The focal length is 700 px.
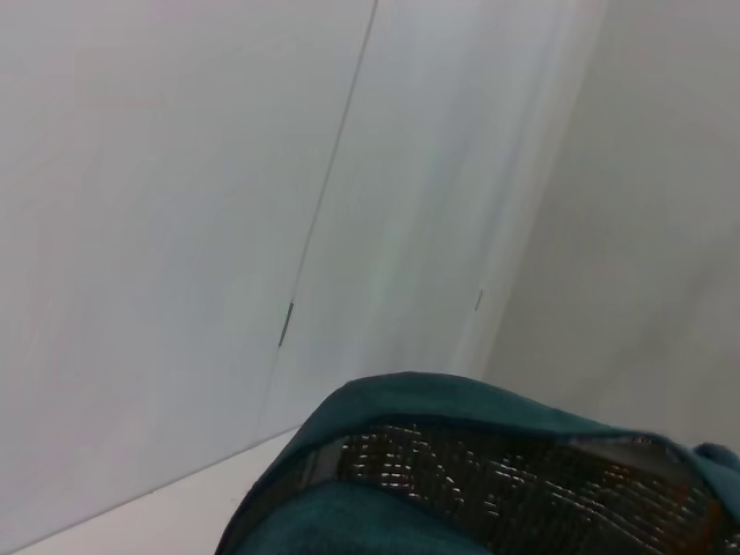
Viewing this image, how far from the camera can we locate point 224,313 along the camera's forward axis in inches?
21.38

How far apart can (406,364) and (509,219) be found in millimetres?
450

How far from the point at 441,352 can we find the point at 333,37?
75.9cm

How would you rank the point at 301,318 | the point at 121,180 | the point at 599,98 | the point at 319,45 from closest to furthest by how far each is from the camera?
the point at 121,180 < the point at 319,45 < the point at 301,318 < the point at 599,98

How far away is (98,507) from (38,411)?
0.117m

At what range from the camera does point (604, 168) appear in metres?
1.598

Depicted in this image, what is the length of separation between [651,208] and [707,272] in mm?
179

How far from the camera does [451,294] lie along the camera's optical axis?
114.3 centimetres

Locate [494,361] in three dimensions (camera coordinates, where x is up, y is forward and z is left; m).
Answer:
(-0.196, 1.715, -0.320)

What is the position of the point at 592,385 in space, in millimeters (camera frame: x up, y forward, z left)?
(-241, 1632, -529)

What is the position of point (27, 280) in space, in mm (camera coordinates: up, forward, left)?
(0, 363, 171)

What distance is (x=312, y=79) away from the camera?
54.4 centimetres

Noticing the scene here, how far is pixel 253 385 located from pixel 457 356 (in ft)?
2.565

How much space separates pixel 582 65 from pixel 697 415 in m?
0.799

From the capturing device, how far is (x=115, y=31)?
0.360 metres

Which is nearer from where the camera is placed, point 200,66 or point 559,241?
point 200,66

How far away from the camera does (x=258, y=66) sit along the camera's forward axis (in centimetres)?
47.8

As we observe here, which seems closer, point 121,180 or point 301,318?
point 121,180

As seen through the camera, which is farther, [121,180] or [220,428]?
[220,428]

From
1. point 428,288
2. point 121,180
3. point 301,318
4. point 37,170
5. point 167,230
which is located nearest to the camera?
point 37,170

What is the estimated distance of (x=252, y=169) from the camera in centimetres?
51.2

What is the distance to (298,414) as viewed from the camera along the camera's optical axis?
0.745m

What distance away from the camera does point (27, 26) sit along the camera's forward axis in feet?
1.031
